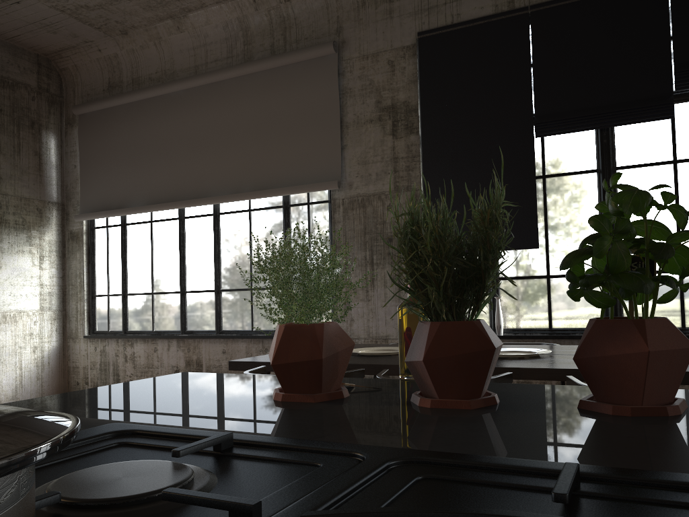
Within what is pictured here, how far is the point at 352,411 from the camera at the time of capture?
815 millimetres

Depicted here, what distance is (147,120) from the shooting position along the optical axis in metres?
8.47

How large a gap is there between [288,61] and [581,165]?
12.1 ft

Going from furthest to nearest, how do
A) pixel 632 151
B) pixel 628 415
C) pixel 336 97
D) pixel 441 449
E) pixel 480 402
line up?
pixel 336 97 > pixel 632 151 > pixel 480 402 > pixel 628 415 > pixel 441 449

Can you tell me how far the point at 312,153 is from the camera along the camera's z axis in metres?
7.27

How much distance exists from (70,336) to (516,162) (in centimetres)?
700

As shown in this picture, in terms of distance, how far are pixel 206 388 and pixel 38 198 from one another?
901 centimetres

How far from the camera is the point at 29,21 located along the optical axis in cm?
797

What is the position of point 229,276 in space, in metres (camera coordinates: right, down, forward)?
(-1.53, -0.02, 7.96)

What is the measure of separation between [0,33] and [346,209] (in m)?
5.60

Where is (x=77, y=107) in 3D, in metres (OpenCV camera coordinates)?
(-4.01, -2.56, 8.96)

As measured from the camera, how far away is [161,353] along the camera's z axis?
8.33 metres

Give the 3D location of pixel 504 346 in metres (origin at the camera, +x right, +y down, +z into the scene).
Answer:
(1.31, 0.56, 4.87)

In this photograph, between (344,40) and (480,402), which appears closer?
(480,402)

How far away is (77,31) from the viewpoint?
8294 millimetres

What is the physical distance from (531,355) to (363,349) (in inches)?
53.1

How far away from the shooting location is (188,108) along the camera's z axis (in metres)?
8.13

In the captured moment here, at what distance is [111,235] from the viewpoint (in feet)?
29.4

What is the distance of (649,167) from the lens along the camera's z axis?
574 cm

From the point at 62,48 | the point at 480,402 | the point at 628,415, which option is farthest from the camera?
the point at 62,48

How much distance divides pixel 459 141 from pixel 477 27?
1222 millimetres

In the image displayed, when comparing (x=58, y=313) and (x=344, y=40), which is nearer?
(x=344, y=40)

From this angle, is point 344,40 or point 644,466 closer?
point 644,466
